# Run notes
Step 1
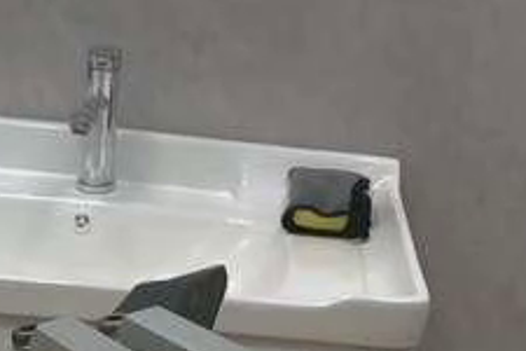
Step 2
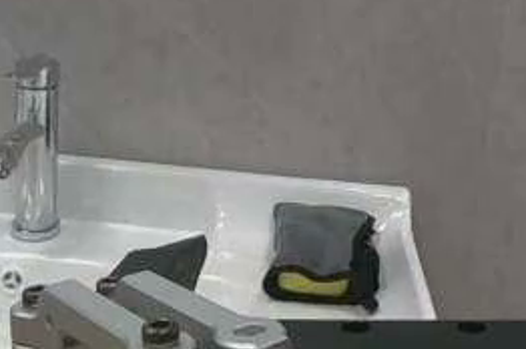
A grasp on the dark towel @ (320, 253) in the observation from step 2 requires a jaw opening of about 10 cm.
